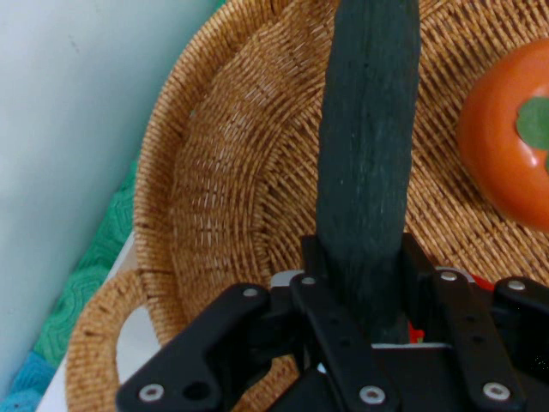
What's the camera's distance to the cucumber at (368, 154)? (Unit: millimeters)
Around 167 mm
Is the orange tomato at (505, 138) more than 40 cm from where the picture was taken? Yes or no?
No
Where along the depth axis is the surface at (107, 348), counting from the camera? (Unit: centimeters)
Around 20.5 cm
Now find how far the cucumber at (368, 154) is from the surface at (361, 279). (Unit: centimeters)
Around 4.1 cm
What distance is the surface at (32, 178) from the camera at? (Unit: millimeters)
Around 425 mm
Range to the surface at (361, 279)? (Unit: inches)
Around 6.8 in
